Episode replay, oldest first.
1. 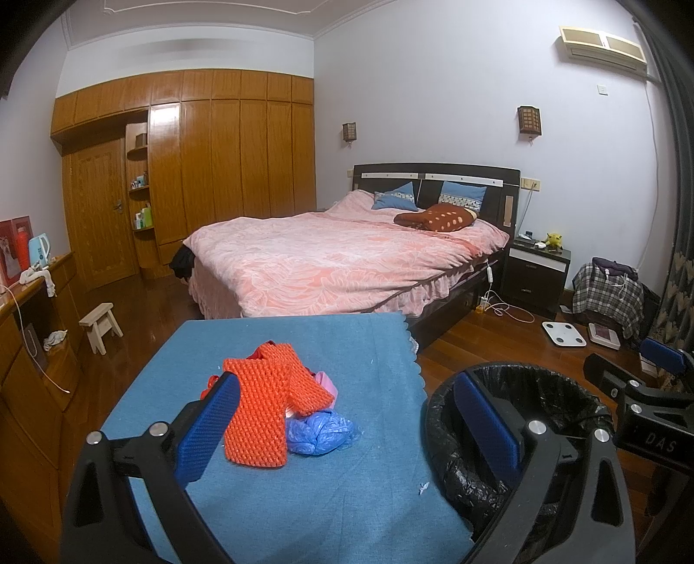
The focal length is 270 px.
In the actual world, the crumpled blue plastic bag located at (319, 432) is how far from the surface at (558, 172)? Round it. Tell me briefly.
90 inches
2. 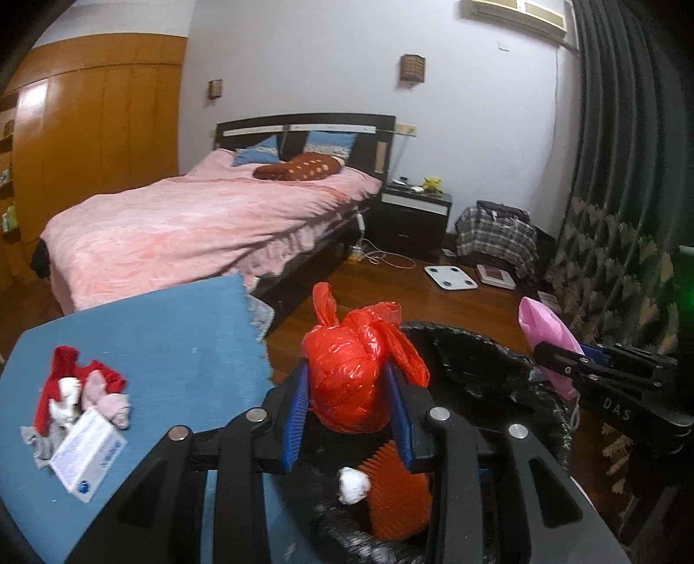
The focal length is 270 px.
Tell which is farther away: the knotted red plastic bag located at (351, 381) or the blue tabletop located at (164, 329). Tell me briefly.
Probably the blue tabletop.
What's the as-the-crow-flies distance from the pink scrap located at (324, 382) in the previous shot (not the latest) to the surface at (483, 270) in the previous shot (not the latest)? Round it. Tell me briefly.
60 inches or so.
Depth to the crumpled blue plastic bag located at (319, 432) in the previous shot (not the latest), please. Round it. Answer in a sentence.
Its depth is about 12 inches.
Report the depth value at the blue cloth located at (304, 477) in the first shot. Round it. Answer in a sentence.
The camera is 11 inches from the blue cloth located at (304, 477) in the first shot.
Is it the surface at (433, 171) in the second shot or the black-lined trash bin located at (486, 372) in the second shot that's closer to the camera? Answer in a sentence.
The black-lined trash bin located at (486, 372) in the second shot is in front.
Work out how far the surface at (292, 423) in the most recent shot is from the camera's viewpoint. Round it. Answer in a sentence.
The depth is 3 inches.
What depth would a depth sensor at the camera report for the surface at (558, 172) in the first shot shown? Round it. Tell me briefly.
Maybe 55 inches.
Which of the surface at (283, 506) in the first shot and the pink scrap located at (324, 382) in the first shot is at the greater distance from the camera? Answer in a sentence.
I'd go with the pink scrap located at (324, 382) in the first shot.
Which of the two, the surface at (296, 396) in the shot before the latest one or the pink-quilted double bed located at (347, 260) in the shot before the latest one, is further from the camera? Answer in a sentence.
The pink-quilted double bed located at (347, 260) in the shot before the latest one is farther.
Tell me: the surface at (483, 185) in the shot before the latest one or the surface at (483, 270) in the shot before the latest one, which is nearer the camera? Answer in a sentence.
The surface at (483, 270) in the shot before the latest one is the nearer one.
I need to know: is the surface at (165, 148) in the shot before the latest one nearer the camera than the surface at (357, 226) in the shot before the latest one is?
no
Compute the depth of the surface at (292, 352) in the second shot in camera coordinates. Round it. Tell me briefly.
Somewhere near 40 inches.
